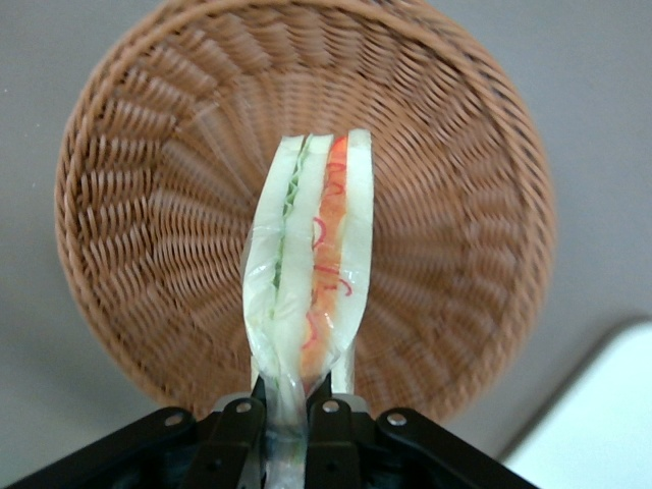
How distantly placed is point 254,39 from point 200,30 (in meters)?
0.029

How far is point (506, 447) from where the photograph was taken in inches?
12.66

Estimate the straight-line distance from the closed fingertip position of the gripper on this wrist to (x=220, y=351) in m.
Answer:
0.155

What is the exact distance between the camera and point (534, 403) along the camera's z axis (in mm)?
309

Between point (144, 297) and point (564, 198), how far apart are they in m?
0.299

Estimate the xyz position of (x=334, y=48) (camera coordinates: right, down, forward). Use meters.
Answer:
(0.003, -0.116, 0.226)

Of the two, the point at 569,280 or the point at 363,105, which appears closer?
the point at 363,105

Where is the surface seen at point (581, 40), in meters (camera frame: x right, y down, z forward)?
(0.154, -0.128, 0.240)

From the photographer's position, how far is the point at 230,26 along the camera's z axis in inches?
8.27

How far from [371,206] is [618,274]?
22.3cm

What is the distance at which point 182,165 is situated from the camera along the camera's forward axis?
10.42 inches

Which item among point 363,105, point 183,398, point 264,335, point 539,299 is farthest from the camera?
point 183,398

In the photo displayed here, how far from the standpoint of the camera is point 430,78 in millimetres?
215

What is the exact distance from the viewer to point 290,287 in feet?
0.471

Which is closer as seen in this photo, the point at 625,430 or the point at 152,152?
the point at 152,152

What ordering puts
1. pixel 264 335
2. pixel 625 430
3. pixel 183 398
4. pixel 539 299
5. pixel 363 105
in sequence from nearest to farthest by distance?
pixel 264 335, pixel 539 299, pixel 363 105, pixel 183 398, pixel 625 430

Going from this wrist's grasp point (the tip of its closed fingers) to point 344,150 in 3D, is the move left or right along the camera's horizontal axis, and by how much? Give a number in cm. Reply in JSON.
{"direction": "right", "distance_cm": 1.9}

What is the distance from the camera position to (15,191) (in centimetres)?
29.2

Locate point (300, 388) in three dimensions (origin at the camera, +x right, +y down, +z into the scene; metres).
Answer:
(-0.010, 0.046, 0.131)

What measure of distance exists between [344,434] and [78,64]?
11.54 inches

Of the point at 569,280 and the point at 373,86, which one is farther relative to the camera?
the point at 569,280

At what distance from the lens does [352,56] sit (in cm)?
22.9

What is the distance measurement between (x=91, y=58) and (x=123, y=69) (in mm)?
80

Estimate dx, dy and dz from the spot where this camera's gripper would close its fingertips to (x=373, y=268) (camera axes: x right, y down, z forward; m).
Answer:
(0.043, -0.039, 0.111)

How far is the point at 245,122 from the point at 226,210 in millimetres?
60

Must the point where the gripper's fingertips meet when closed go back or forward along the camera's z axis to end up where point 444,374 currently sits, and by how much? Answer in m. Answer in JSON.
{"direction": "forward", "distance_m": 0.095}

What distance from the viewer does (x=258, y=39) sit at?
0.222m
